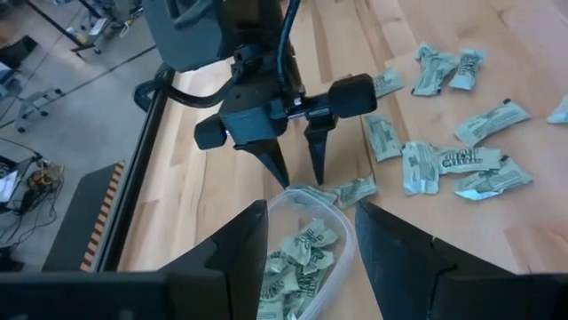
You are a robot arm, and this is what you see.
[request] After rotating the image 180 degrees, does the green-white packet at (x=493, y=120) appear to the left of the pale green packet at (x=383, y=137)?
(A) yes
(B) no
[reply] A
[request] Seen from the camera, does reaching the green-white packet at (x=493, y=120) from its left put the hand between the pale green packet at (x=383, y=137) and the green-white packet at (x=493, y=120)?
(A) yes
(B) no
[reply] A
